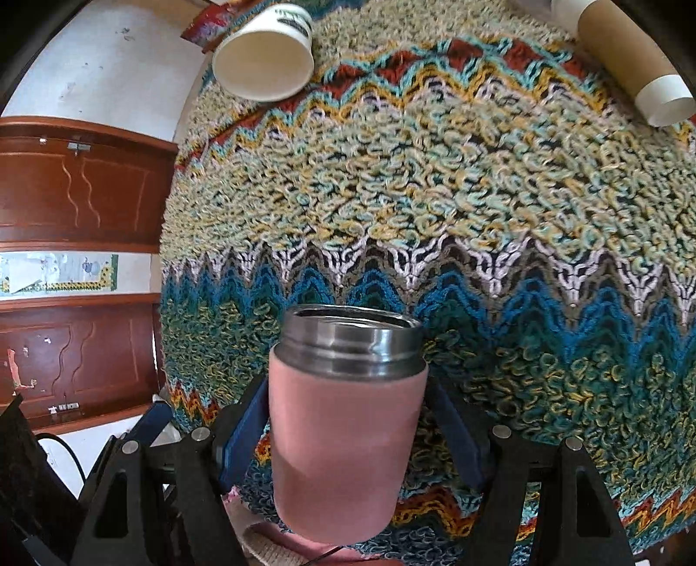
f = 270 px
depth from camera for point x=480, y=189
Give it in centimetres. Point x=480, y=189 has a depth from the camera of 10.6cm.
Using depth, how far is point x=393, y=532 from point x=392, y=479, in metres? In the real scene, point x=393, y=532 and point x=392, y=479 are separated by 0.096m, point to point.
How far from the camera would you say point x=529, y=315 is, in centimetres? From the lens, point x=529, y=315 is about 10.0cm away.
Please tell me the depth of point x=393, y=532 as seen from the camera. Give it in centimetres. In this image, the depth of point x=393, y=532 is roughly 13.3cm.
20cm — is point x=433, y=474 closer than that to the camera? yes
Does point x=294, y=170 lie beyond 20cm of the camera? no
